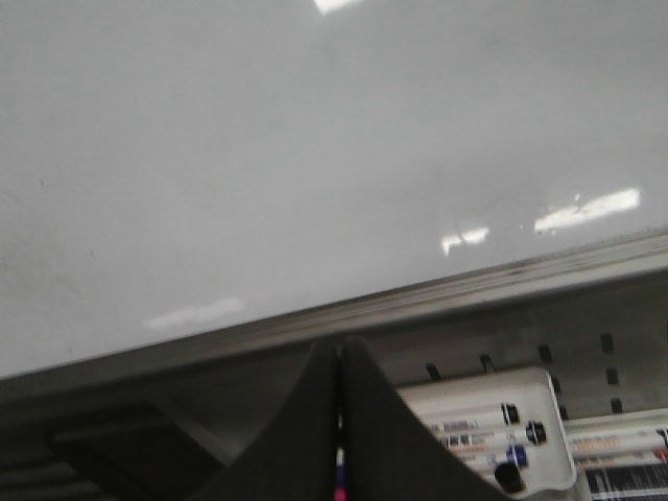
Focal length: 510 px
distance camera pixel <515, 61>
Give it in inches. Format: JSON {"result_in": 10.0}
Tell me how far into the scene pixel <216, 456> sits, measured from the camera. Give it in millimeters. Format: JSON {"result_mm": 492}
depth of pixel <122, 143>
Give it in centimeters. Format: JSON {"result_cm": 32.9}
